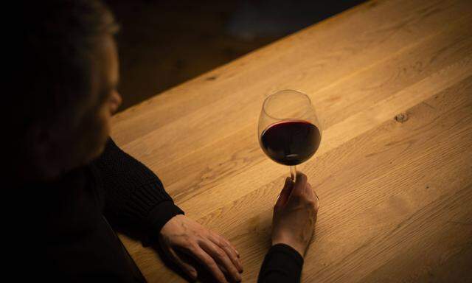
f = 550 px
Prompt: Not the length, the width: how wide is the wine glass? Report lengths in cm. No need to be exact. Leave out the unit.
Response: 10

